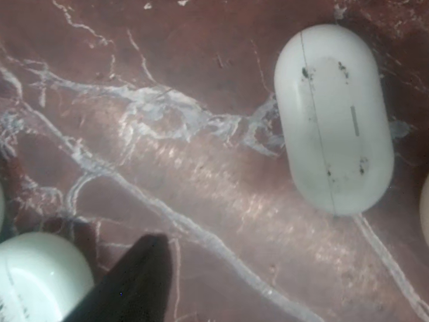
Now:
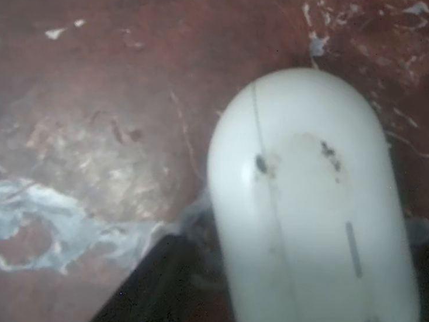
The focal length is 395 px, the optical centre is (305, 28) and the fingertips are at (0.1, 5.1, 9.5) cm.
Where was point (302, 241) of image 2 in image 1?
[326, 115]
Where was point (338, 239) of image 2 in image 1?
[346, 114]
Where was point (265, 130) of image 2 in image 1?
[307, 55]
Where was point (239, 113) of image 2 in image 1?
[293, 46]
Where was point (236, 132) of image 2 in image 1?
[291, 56]
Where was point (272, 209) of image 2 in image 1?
[310, 97]
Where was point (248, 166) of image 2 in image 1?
[297, 74]
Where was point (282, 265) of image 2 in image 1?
[315, 127]
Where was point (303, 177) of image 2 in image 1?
[328, 80]
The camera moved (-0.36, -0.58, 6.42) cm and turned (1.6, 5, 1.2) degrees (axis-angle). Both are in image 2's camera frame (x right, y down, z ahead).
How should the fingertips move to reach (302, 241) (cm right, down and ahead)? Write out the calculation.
Match in image 1: (326, 115)
Lens distortion: small
Without the rotation = (326, 115) rotated by (-1.6, -5, -1.2) degrees = (293, 126)
Shift in y = 126 − 241 = -115 px
Pixels from centre = 126 − 28 = 98 px
Depth = (focal length × move down − pixels from centre × move ahead) / shift = (395 × (-0.58) − 98 × 6.42) / (-115) = (-229.1 − 629.16) / (-115) = -858.26 / (-115) = 7.5 cm
Right of the camera ≈ -0.1 cm
Down from the camera ≈ 3.8 cm
Offset = (right, down, depth) − fingertips = (-0.1, 3.8, 7.5) − (0.1, 5.1, 9.5) = (-0.2, -1.3, -2.0) cm
Would the fingertips close on that exact spot? no
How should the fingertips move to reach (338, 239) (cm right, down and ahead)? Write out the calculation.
Match in image 1: (346, 114)
Lens distortion: small
Without the rotation = (346, 114) rotated by (-1.6, -5, -1.2) degrees = (313, 125)
Shift in y = 125 − 239 = -114 px
Pixels from centre = 125 − 28 = 97 px
Depth = (focal length × move down − pixels from centre × move ahead) / shift = (395 × (-0.58) − 97 × 6.42) / (-114) = (-229.1 − 622.74) / (-114) = -851.84 / (-114) = 7.5 cm
Right of the camera ≈ 0.6 cm
Down from the camera ≈ 3.7 cm
Offset = (right, down, depth) − fingertips = (0.6, 3.7, 7.5) − (0.1, 5.1, 9.5) = (0.5, -1.4, -2.0) cm
Would the fingertips close on that exact spot? no
